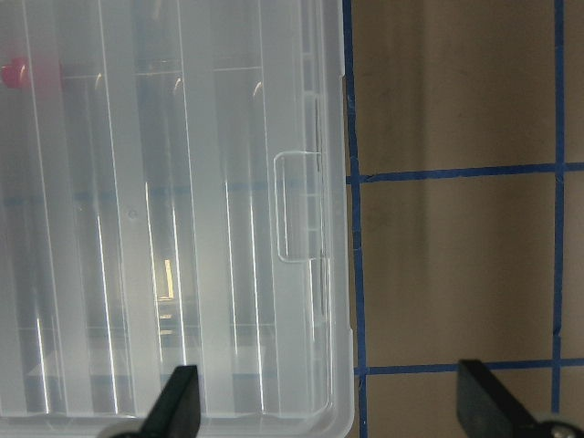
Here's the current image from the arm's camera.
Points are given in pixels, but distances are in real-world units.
* **direct distance the spot at (346, 41)–the spot at (421, 141):** 14 cm.
* **distance from camera to the spot at (550, 297):** 51 cm.
* **estimated depth of the spot at (420, 313):** 52 cm.
* **depth to the spot at (544, 235):** 50 cm.
* **spatial distance the spot at (544, 235) to the spot at (420, 313):** 17 cm.
